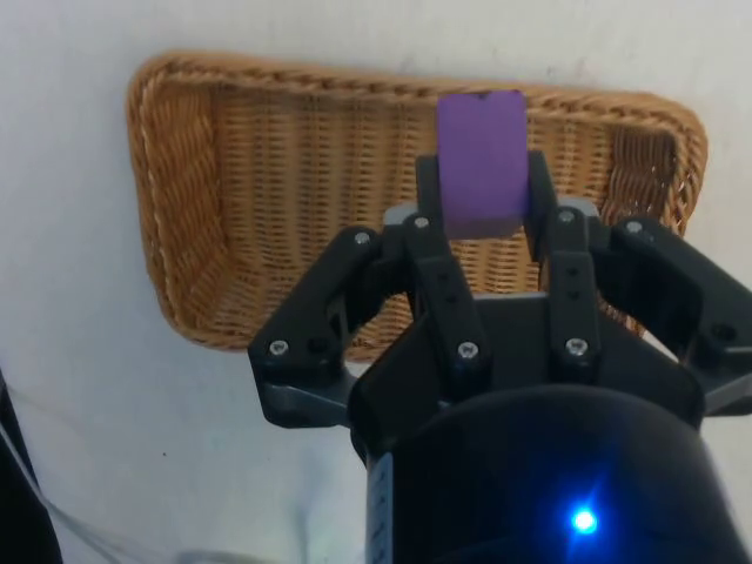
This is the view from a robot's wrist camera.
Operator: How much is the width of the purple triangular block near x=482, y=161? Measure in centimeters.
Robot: 2.5 centimeters
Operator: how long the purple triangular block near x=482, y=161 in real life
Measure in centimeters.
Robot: It comes to about 4.1 centimeters.
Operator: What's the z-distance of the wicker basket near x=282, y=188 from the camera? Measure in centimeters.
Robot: About 44.1 centimeters from the camera.
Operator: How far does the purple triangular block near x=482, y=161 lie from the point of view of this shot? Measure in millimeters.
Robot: 202 millimeters from the camera.
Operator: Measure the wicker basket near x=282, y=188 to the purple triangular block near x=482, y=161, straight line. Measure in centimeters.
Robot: Straight line: 25.6 centimeters.
